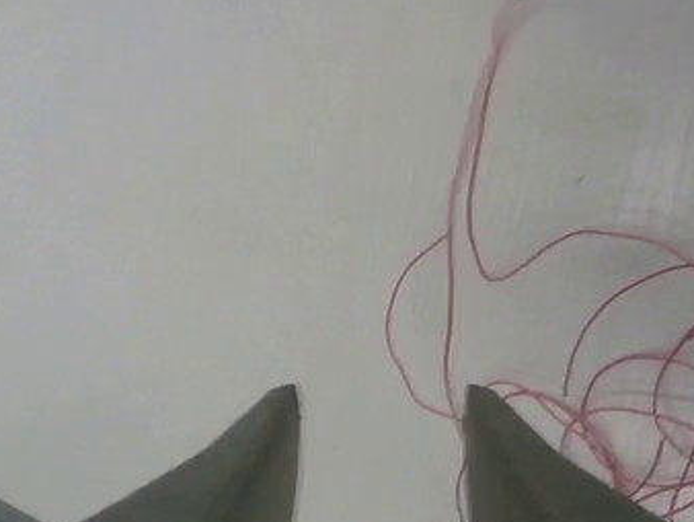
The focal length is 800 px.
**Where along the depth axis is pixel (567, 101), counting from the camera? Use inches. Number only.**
11.6

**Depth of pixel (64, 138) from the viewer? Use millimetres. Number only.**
427

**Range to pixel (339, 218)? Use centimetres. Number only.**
34.9

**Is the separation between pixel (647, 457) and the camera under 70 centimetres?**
Yes

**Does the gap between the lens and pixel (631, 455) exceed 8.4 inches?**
Yes

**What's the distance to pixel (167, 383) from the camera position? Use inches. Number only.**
16.2

